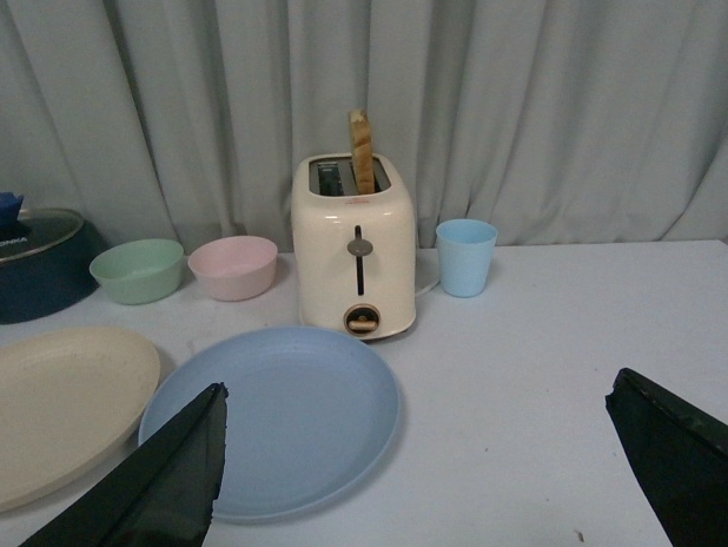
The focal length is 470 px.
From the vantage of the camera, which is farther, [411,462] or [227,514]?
[411,462]

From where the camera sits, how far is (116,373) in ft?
1.611

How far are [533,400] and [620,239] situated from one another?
0.403 meters

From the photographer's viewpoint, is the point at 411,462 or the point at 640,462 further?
the point at 411,462

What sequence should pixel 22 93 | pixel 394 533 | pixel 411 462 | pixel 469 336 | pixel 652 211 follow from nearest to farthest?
pixel 394 533
pixel 411 462
pixel 469 336
pixel 22 93
pixel 652 211

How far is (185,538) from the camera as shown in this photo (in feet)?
0.262

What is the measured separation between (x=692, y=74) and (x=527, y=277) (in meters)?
0.327

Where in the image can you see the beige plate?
(54, 407)

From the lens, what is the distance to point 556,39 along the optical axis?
1.865ft

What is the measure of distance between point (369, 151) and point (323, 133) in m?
0.134

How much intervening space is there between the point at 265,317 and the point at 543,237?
43.6 centimetres

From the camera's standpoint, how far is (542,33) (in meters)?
0.566

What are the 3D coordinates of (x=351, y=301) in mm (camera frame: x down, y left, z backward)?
(29, 13, -498)

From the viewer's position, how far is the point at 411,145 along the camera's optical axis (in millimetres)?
619

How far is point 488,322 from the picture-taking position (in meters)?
0.569

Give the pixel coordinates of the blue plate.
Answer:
(272, 420)

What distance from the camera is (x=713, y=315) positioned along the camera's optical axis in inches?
22.54

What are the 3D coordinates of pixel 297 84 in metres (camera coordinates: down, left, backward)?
(-0.229, 0.081, -0.569)

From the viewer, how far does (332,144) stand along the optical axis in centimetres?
62.3
